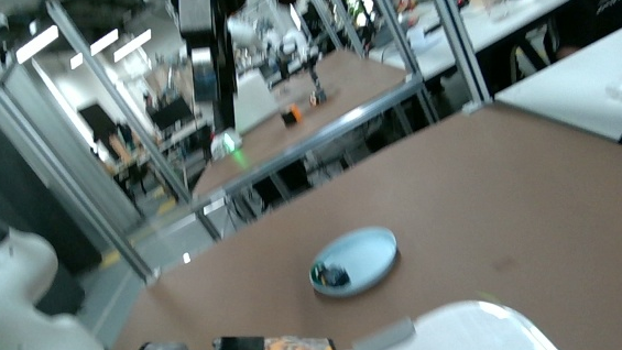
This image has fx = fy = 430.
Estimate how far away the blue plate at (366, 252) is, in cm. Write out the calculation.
Physical size ≈ 18.4 cm
Edge pixels: (311, 284), (395, 242)
Apparent size = √((395 - 311)² + (284 - 242)²) = 94 px
Distance = focal length × physical size / apparent size = 430 × 18.4 / 94 = 84.2 cm
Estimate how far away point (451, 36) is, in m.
1.128
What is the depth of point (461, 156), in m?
1.005
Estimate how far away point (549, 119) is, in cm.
93.3
